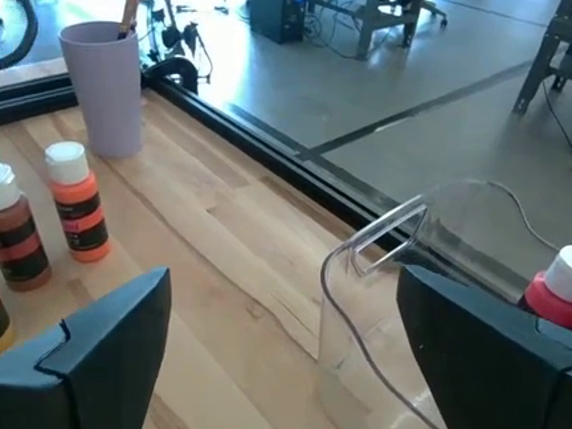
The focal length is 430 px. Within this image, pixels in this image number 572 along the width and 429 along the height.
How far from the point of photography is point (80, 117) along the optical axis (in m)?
0.543

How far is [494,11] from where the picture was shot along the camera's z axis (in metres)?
4.253

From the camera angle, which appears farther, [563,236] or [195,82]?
[563,236]

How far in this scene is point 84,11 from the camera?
366.5 cm

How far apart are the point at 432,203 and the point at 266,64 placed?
9.756 feet

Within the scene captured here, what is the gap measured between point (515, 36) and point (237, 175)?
4278 mm

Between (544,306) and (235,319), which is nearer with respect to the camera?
(544,306)

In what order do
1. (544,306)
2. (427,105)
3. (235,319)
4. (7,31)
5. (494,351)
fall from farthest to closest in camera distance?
(7,31) > (427,105) > (235,319) > (544,306) > (494,351)

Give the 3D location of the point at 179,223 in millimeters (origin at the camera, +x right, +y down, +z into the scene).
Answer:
(-101, 8, 400)

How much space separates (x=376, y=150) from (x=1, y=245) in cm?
208.3

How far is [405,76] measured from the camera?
3.061 m

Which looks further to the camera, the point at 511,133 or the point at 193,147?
the point at 511,133

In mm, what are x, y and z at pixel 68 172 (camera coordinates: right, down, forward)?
(-157, -30, 299)

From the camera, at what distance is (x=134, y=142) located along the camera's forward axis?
0.478m

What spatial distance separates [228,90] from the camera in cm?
267.8

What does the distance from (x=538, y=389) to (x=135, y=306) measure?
6.9 centimetres

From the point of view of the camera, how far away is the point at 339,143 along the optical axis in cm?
225.9

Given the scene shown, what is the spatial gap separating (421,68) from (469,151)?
1.151 metres

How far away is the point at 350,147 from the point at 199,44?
1270 millimetres

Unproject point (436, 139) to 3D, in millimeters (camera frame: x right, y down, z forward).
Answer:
(802, -402, 2372)

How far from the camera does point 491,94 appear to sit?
9.532 ft

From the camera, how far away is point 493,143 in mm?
2392

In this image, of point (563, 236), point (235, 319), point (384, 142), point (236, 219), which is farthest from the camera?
point (384, 142)
